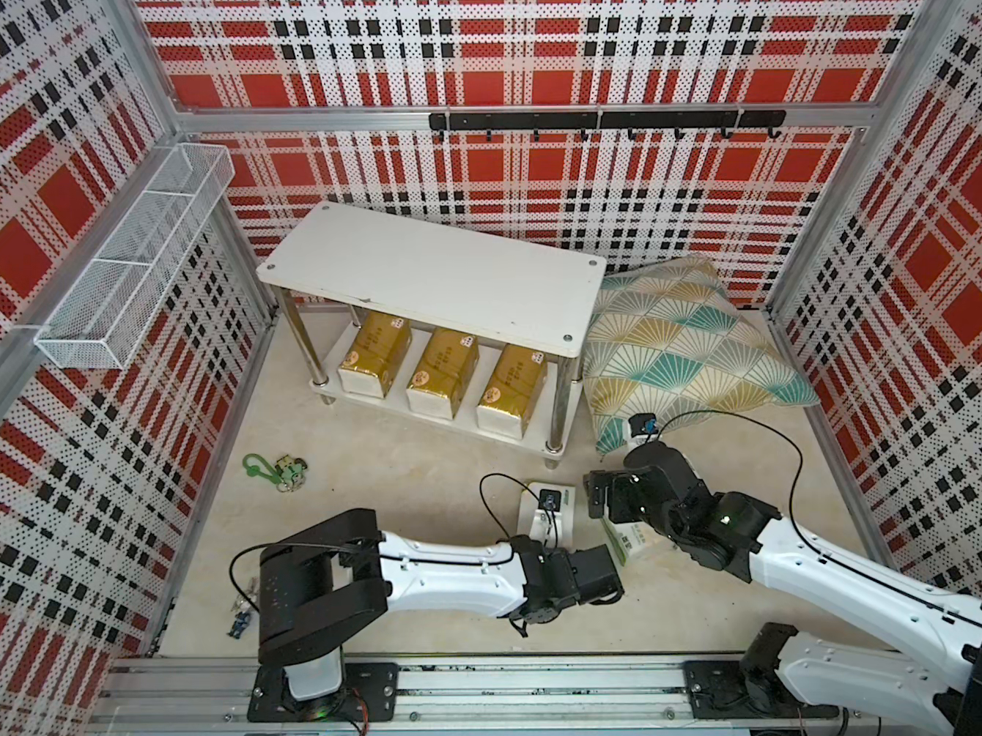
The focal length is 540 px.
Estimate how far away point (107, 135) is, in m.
0.781
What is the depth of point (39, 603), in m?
0.659
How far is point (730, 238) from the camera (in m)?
1.154
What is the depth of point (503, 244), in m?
0.852
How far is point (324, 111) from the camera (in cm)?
93.0
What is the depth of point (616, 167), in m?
1.023
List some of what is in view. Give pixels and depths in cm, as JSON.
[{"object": "green gold patterned cushion", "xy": [668, 340], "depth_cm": 95.3}, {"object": "aluminium base rail", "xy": [547, 717], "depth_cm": 74.3}, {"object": "green figure keychain", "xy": [288, 474], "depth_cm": 95.4}, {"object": "white two-tier shelf", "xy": [480, 335], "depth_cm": 74.1}, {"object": "white wire mesh basket", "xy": [100, 325], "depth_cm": 69.4}]
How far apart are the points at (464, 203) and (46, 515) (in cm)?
82.2
